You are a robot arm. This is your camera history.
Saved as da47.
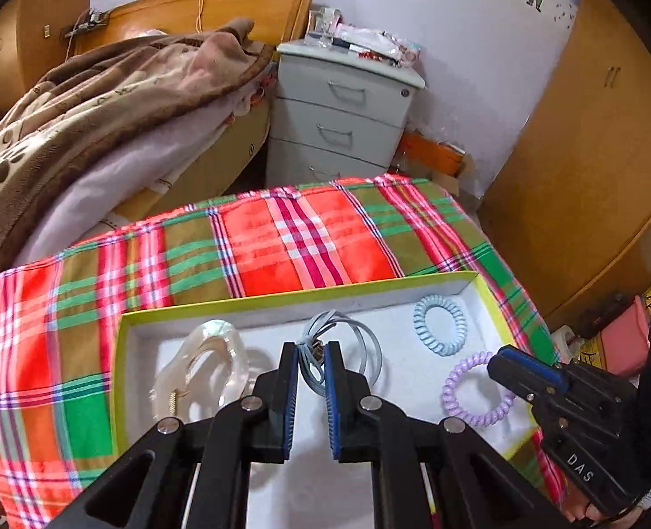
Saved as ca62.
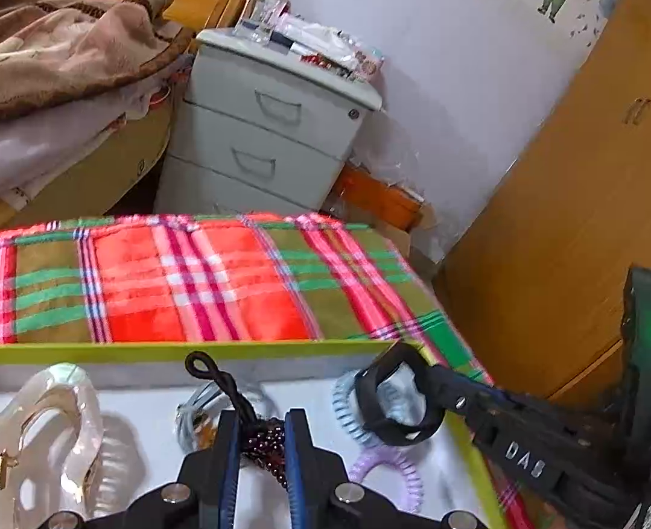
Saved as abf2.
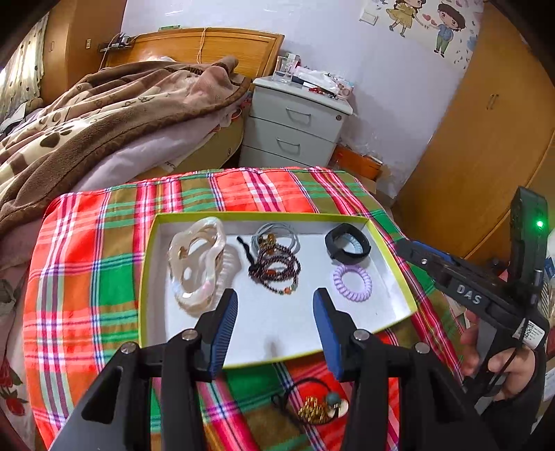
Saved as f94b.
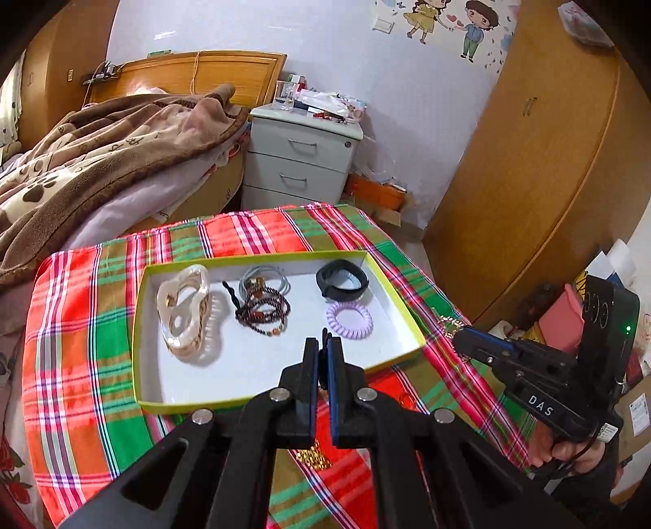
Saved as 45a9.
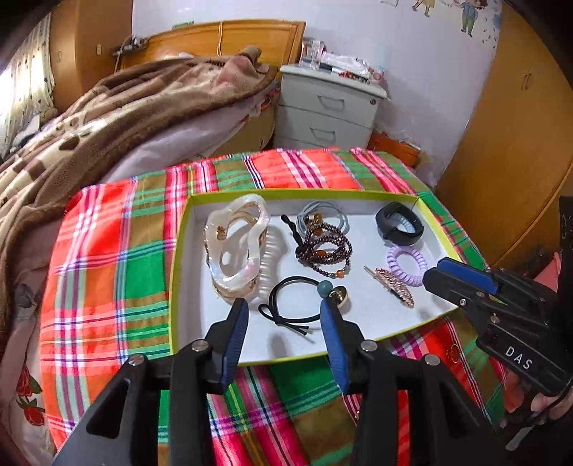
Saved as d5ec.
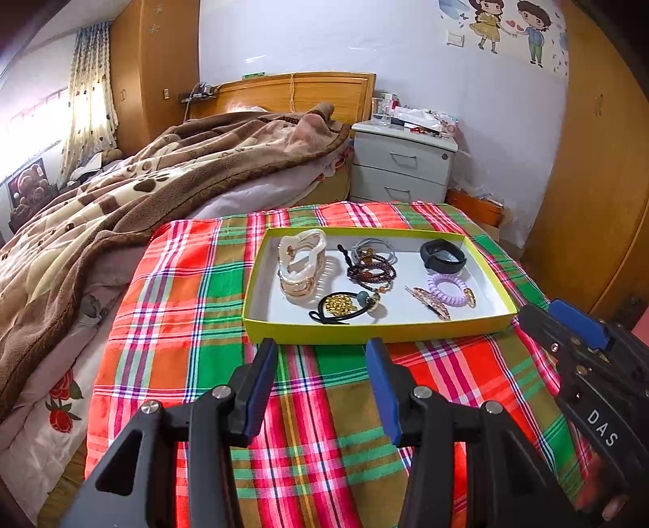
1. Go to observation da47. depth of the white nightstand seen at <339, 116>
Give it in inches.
27.4 inches.
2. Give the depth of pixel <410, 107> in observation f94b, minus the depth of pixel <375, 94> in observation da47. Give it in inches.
14.7 inches.
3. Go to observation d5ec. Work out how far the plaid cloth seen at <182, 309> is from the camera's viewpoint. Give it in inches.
9.6 inches.
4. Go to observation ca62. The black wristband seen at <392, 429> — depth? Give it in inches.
7.0 inches.
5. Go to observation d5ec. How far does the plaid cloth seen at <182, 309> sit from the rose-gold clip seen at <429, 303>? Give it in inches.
10.6 inches.
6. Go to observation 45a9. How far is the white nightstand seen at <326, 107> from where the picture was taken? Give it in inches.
27.5 inches.
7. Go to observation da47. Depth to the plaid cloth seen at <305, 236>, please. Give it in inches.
8.9 inches.
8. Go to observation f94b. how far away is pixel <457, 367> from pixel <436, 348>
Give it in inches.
1.6 inches.
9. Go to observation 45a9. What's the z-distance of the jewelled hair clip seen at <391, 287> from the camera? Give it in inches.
7.5 inches.
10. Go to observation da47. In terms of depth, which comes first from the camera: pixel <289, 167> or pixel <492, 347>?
Pixel <492, 347>.
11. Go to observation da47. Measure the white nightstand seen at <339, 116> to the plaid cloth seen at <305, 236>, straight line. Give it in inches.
24.4 inches.
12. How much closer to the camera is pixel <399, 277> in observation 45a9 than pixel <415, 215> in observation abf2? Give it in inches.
32.4 inches.
